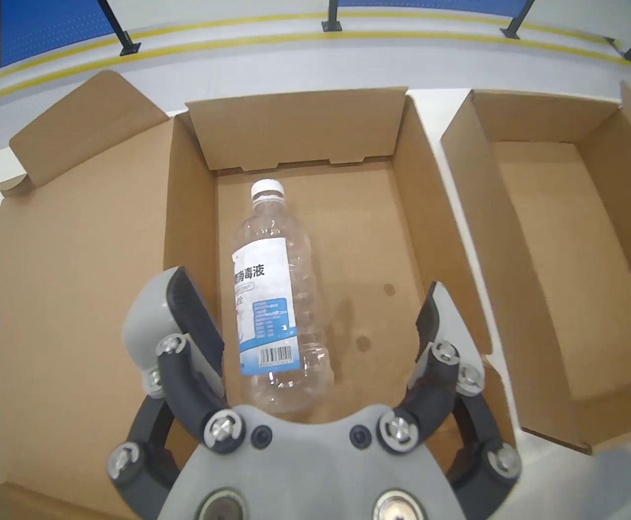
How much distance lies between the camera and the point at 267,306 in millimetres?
158

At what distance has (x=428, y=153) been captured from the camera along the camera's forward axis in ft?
0.659

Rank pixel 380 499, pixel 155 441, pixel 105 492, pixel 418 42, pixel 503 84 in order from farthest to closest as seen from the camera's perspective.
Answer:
pixel 418 42
pixel 503 84
pixel 105 492
pixel 155 441
pixel 380 499

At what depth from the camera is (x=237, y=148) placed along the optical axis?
0.774ft

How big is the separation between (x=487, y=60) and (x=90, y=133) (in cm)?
234.5

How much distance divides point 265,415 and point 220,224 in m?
0.218

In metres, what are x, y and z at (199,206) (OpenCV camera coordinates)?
(-0.105, -0.061, 0.221)

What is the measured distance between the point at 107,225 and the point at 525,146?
0.469 metres

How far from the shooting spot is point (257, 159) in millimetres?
247

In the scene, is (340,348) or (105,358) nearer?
(105,358)

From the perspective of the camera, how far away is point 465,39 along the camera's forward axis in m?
1.554

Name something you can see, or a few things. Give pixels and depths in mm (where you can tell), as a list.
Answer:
- open brown cardboard box [379, 237]: 243 mm
- clear plastic bottle [278, 276]

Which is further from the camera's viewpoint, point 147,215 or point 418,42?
point 418,42

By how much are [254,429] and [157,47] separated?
2.415 metres

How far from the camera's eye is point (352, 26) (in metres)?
1.577

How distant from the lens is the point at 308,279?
0.598ft

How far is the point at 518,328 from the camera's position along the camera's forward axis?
7.55 inches

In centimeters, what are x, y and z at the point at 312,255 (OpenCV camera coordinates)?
(0.3, -1.5, 23.7)
